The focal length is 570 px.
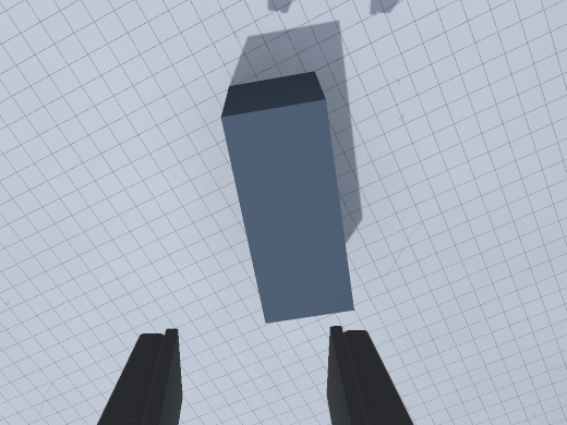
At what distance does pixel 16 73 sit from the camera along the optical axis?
0.212 metres

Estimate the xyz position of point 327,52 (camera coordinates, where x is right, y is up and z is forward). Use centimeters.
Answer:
(1.6, 6.0, 21.2)

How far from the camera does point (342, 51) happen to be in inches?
8.35

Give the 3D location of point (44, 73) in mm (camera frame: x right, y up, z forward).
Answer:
(-90, 52, 212)

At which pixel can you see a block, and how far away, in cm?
[289, 195], 18.9 cm

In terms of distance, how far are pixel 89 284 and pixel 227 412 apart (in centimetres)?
9.6

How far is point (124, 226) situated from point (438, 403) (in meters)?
0.177

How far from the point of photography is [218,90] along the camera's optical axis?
0.217 meters

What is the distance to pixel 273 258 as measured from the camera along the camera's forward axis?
0.199 meters

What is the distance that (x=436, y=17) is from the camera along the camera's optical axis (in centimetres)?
20.8

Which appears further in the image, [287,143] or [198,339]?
[198,339]

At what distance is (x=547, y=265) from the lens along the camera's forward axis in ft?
0.835

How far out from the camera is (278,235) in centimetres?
19.6

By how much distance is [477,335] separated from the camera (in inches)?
10.63

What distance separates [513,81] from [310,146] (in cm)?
9.2

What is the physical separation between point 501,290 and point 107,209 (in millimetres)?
177
